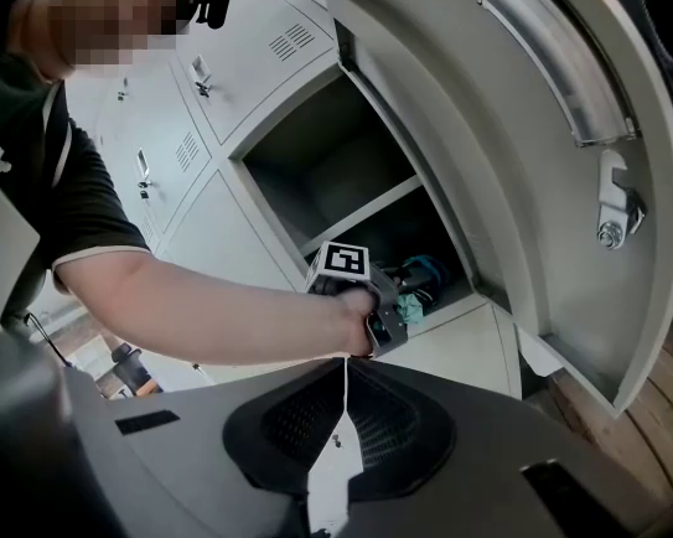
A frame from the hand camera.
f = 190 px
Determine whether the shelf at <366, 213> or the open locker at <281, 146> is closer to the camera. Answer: shelf
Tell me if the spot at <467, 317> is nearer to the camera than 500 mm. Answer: yes
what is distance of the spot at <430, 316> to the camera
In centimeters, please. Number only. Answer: 28.3
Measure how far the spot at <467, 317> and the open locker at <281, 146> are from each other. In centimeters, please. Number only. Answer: 52.5
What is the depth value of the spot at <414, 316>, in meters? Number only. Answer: 0.258
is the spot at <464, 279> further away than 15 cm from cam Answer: yes
